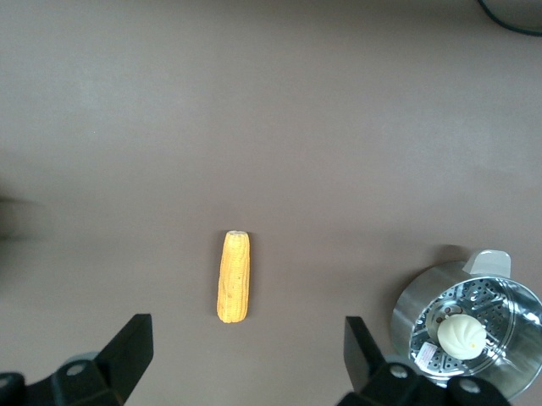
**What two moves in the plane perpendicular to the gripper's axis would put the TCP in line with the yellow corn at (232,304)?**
Move 5.2 cm to the left and 14.5 cm down.

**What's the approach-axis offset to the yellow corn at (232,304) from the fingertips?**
35.5 cm.

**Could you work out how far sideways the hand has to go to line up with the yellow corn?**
5.2 cm to the left or so.

